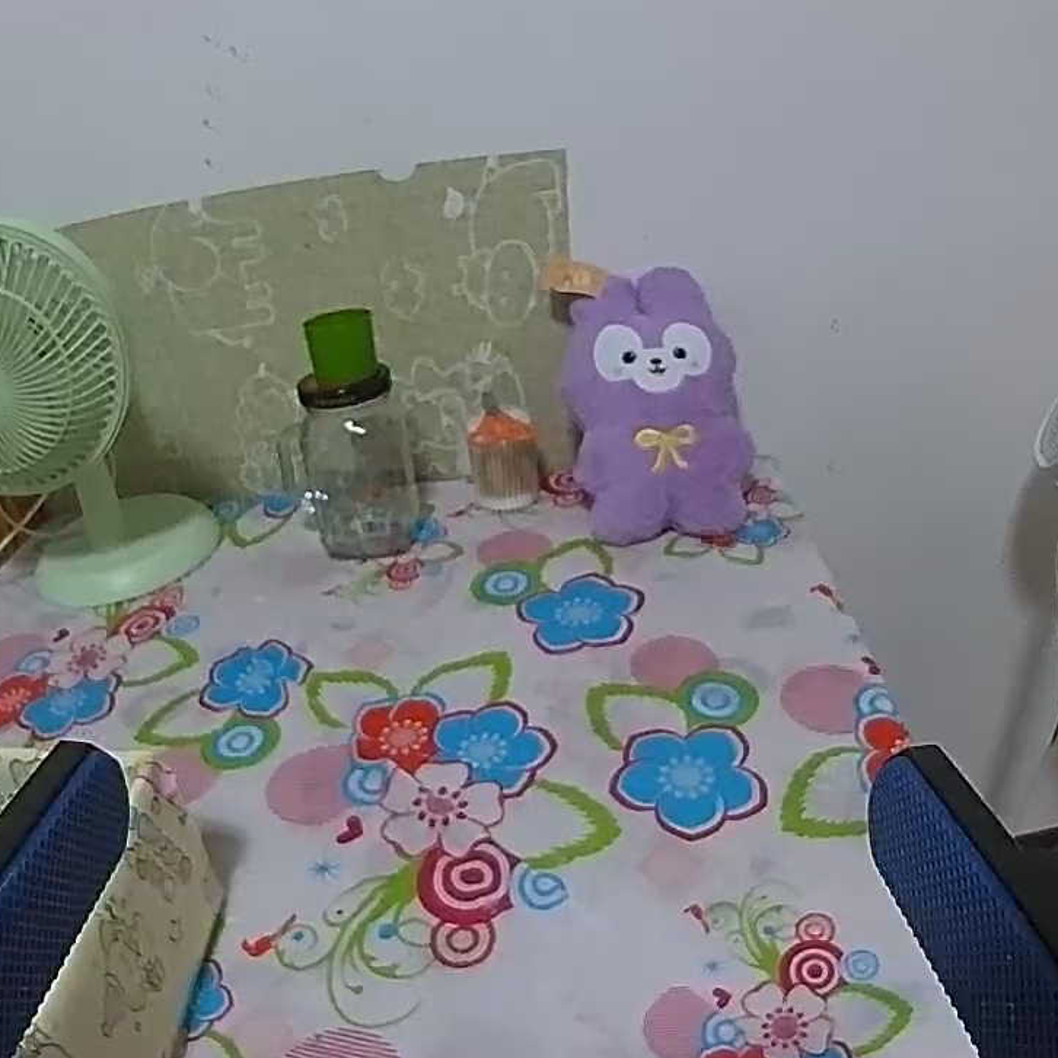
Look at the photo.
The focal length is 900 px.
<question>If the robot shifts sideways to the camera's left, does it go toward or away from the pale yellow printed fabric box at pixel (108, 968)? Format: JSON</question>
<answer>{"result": "toward"}</answer>
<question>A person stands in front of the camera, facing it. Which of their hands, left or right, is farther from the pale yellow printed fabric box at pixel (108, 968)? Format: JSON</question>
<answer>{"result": "left"}</answer>
